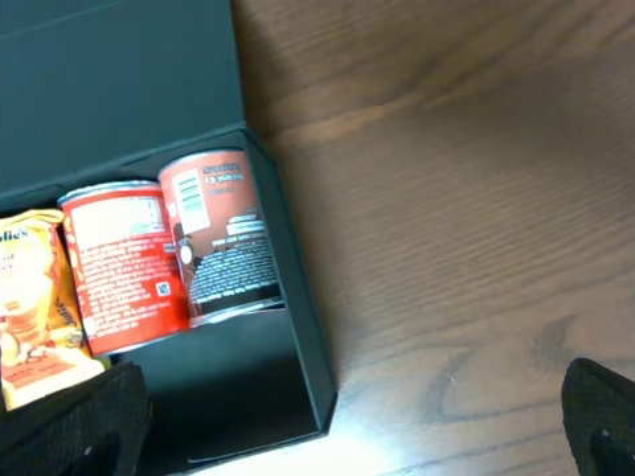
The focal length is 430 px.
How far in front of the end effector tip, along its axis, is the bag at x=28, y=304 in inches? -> 5.4 in
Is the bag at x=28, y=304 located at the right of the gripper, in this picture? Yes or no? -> No
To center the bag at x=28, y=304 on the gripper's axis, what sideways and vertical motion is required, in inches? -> Left 7.4 in, down 2.7 in
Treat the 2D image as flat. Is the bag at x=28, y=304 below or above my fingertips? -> Above
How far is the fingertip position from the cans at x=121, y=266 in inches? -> 8.4 in
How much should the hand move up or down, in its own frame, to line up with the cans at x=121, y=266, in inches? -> Down 2.1 in
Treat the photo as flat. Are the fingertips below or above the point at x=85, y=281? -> Below
